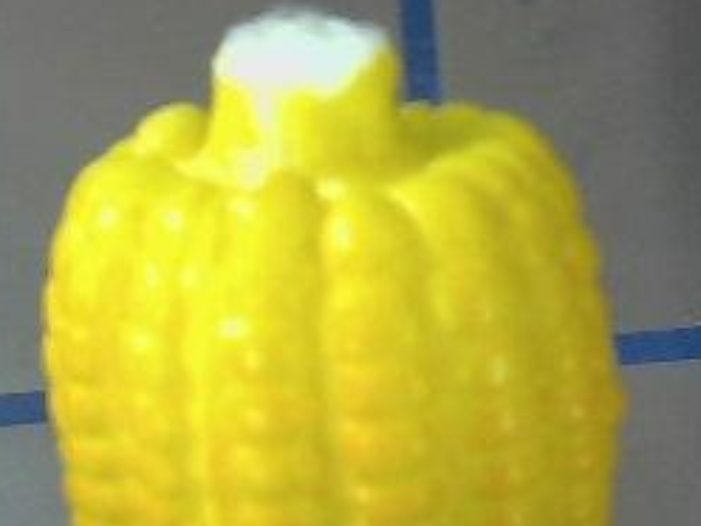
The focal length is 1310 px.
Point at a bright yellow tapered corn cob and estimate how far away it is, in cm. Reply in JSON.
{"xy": [334, 391], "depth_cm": 9.8}
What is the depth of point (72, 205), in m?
0.11
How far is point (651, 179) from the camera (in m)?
0.39
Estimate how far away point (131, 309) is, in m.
0.10
